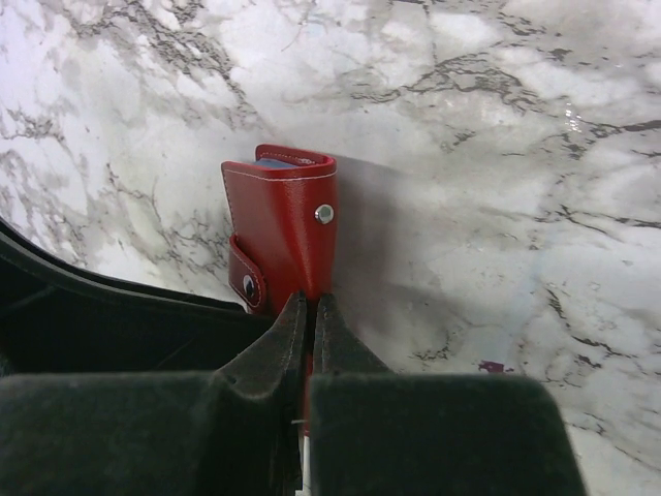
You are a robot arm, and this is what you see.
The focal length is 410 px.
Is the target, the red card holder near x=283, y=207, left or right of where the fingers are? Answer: left
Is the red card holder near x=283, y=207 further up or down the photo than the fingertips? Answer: up
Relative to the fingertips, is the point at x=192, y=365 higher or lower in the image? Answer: lower
